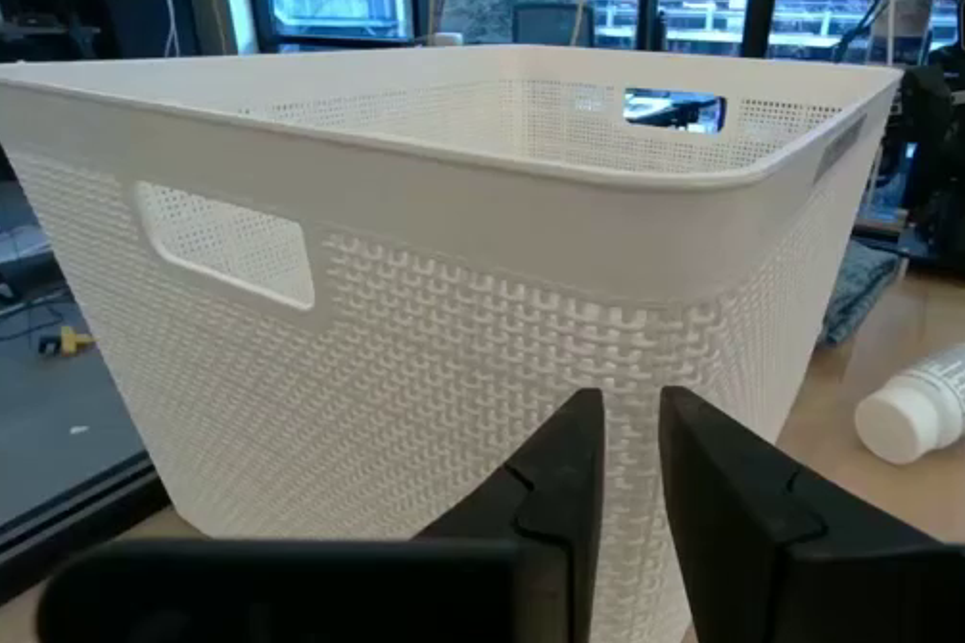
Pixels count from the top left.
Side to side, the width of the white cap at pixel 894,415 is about 4.7 cm.
